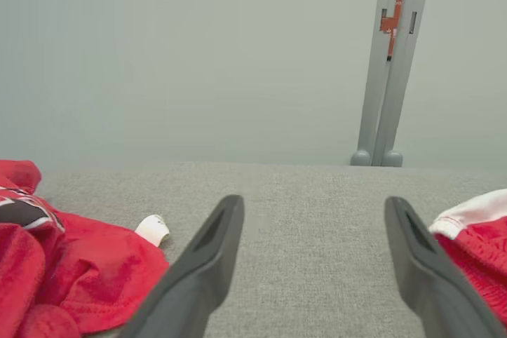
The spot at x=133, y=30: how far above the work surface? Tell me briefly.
Its height is 9.0 centimetres.
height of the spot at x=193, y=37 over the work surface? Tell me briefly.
Its height is 8.0 centimetres.
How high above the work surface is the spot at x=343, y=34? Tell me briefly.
It's 8.8 centimetres up.
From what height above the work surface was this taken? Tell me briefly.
The camera is at 17.5 centimetres.
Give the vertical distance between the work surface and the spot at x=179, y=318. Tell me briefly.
Its height is 11.8 centimetres.
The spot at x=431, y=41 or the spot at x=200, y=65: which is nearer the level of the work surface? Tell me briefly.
It's the spot at x=200, y=65.
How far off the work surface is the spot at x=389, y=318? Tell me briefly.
It's 0.0 centimetres up.
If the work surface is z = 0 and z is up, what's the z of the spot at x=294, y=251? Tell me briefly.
It's 0.0 centimetres up.
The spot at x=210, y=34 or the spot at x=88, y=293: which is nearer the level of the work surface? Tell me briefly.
The spot at x=88, y=293 is lower.
